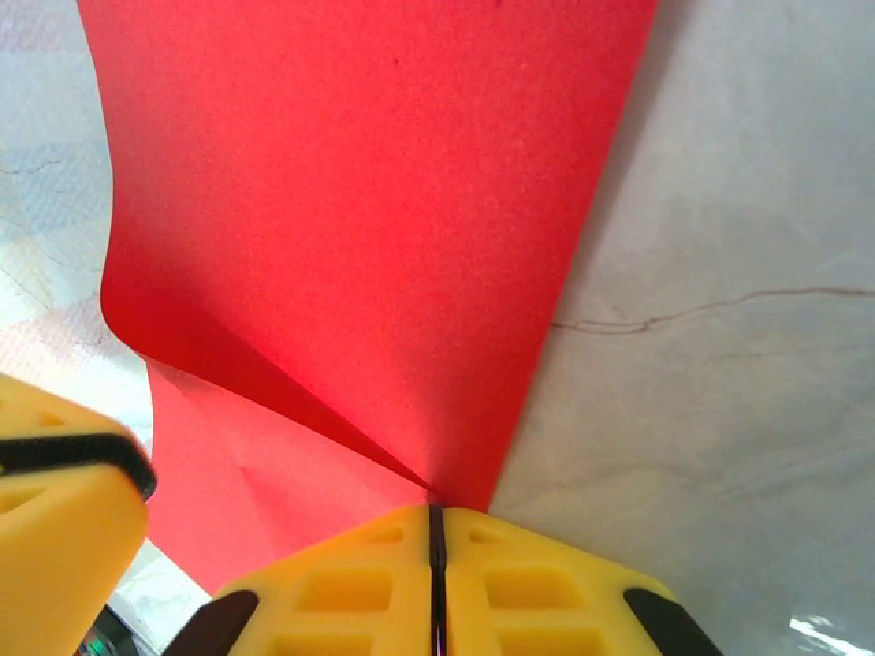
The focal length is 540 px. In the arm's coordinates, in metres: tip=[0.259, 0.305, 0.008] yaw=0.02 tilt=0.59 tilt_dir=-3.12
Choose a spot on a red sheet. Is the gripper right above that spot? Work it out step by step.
Red sheet: at (357, 181)
Where the gripper would land: (442, 529)
Gap right in the image: about -0.012 m
Gap up in the image: about 0.059 m
Image right, in the arm's axes = (cos(yaw), sin(yaw)) = (cos(0.02), sin(0.02)) = (1.000, 0.020)
Image up, in the arm's axes = (-sin(yaw), cos(yaw)) = (-0.020, 1.000)
Move = gap right * image right + gap up * image up = -0.012 * (1.000, 0.020) + 0.059 * (-0.020, 1.000) = (-0.013, 0.059) m
New position = tip + move = (0.259, 0.305) + (-0.013, 0.059) = (0.246, 0.364) m
Distance to move = sqrt((-0.013)^2 + 0.059^2) = 0.060 m
Lined up (within 0.02 m)? 0.060 >= 0.02, so no
